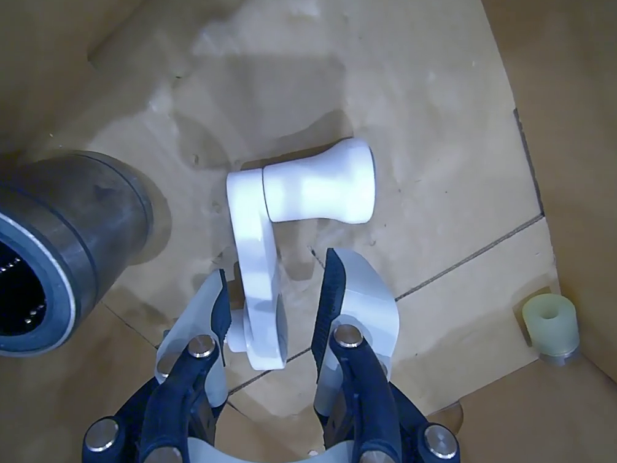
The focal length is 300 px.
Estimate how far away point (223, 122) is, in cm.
12.1
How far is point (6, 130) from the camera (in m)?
0.10
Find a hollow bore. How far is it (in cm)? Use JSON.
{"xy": [24, 246], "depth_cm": 7.6}
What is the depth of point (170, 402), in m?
0.07
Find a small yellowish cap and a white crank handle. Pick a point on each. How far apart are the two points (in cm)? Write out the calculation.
Small yellowish cap: pixel (549, 321), depth ≈ 16.0 cm
White crank handle: pixel (313, 189), depth ≈ 11.1 cm
Offset across the image ≈ 15.9 cm
Depth offset = 16.0 - 11.1 = 4.9 cm
Total distance = √(offset across the image² + depth offset²) = √(15.9² + 4.9²) = 16.6 cm
